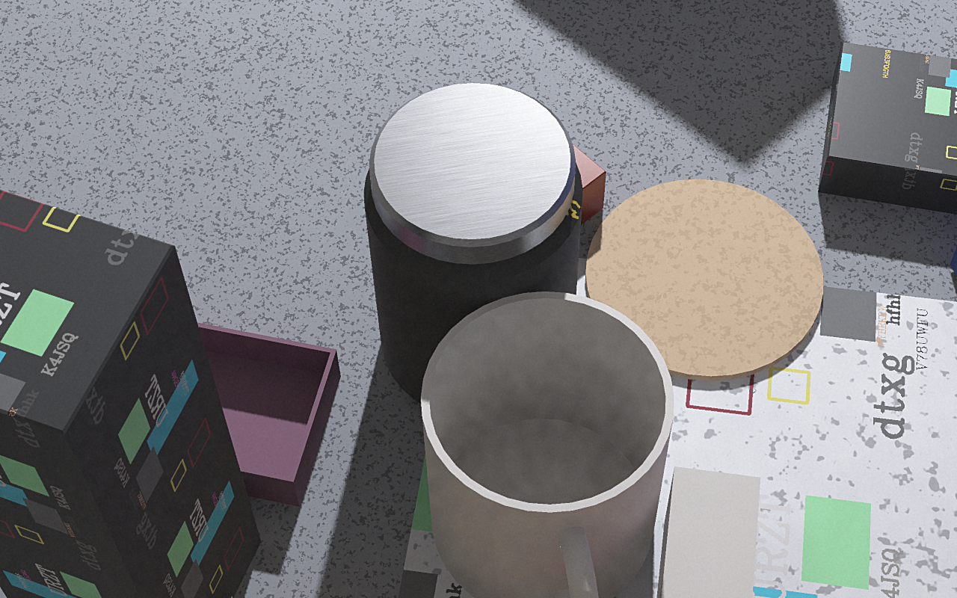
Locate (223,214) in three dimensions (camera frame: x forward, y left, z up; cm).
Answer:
(77.0, 11.7, 3.9)

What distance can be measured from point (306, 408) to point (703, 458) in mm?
168

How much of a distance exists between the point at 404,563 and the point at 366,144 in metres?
0.215

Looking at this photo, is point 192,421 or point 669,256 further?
point 669,256

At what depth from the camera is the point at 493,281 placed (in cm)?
61.5

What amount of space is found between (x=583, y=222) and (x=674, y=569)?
7.86 inches

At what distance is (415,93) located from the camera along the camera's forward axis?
807mm

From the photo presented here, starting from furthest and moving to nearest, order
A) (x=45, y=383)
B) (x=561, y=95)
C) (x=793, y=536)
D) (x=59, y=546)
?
(x=561, y=95)
(x=793, y=536)
(x=59, y=546)
(x=45, y=383)

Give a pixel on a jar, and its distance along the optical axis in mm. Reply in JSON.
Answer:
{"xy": [466, 214], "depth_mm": 607}

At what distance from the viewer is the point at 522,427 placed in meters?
0.701

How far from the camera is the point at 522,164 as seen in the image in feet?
2.030

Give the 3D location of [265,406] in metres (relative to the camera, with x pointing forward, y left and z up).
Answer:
(0.711, 0.090, -0.045)

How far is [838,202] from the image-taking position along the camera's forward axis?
2.521 ft

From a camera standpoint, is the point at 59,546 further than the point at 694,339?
No

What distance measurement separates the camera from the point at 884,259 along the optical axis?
0.751m

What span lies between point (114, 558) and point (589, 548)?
17.1cm

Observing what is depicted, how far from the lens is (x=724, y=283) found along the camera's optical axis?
0.739 metres

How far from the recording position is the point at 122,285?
19.48 inches
